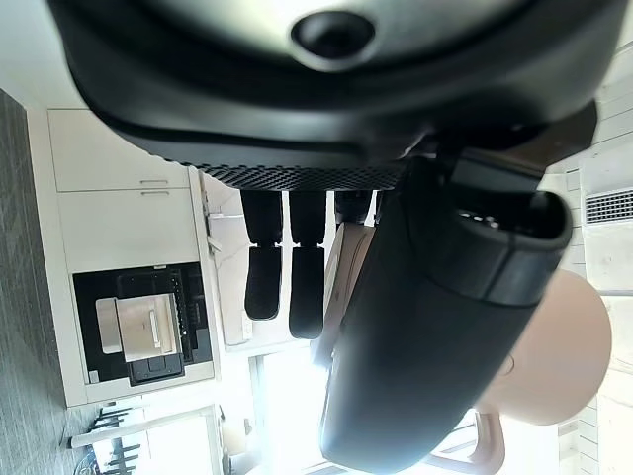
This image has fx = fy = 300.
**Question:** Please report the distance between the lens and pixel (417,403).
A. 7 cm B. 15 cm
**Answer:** A.

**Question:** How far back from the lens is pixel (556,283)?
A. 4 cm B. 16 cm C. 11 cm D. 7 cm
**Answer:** B.

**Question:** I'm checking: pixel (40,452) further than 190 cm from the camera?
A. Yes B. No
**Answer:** B.

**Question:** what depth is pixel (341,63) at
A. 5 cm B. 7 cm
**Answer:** A.

